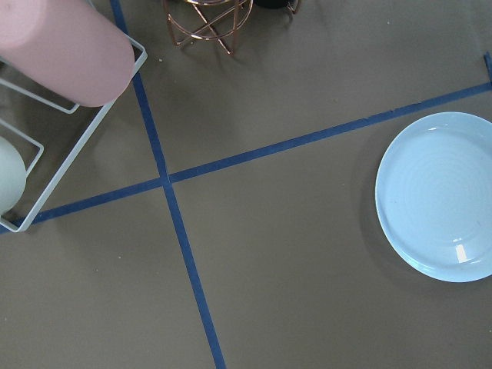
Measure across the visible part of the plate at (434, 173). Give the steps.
Real span ≈ 18.1 cm
Edges: (433, 114), (433, 277)
Span in the image = 277 − 114 = 163 px
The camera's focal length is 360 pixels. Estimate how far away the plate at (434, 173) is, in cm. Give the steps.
Distance from the camera = focal length × real span ÷ span in the image = 360 × 18.1 ÷ 163 = 40.0 cm
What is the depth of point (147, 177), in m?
0.381
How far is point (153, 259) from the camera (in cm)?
37.5
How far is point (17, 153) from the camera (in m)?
0.289
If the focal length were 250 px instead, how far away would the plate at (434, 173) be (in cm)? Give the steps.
Distance from the camera = focal length × real span ÷ span in the image = 250 × 18.1 ÷ 163 = 27.8 cm
